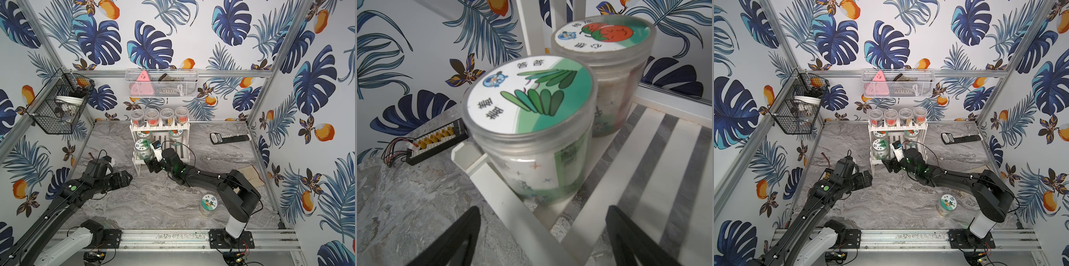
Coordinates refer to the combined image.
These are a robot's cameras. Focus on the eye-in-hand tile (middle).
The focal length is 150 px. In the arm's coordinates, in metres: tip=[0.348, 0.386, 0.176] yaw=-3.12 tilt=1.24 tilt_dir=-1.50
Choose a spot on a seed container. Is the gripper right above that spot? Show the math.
Seed container: pixel (529, 129)
Going straight down, the gripper lands at: (550, 226)
Gap right in the image ≈ -0.002 m
Gap up in the image ≈ 0.019 m
Image right, in the arm's axes = (cos(yaw), sin(yaw)) = (cos(-3.12), sin(-3.12)) = (-1.000, -0.022)
Image up, in the arm's axes = (-sin(yaw), cos(yaw)) = (0.022, -1.000)
Move = gap right * image right + gap up * image up = -0.002 * (-1.000, -0.022) + 0.019 * (0.022, -1.000) = (0.002, -0.019) m
New position = tip + move = (0.348, 0.386) + (0.002, -0.019) = (0.350, 0.367) m
Distance to move = sqrt(0.002^2 + (-0.019)^2) = 0.019 m
Lined up (within 0.02 m)? 0.019 < 0.02, so yes
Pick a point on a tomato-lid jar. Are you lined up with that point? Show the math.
Tomato-lid jar: pixel (603, 39)
Going straight down, the gripper lands at: (550, 226)
Gap right in the image ≈ 0.053 m
Gap up in the image ≈ 0.099 m
Image right, in the arm's axes = (cos(yaw), sin(yaw)) = (cos(-3.12), sin(-3.12)) = (-1.000, -0.022)
Image up, in the arm's axes = (-sin(yaw), cos(yaw)) = (0.022, -1.000)
Move = gap right * image right + gap up * image up = 0.053 * (-1.000, -0.022) + 0.099 * (0.022, -1.000) = (-0.051, -0.100) m
New position = tip + move = (0.348, 0.386) + (-0.051, -0.100) = (0.297, 0.286) m
Distance to move = sqrt((-0.051)^2 + (-0.100)^2) = 0.112 m
Lined up (within 0.02 m)? 0.112 >= 0.02, so no
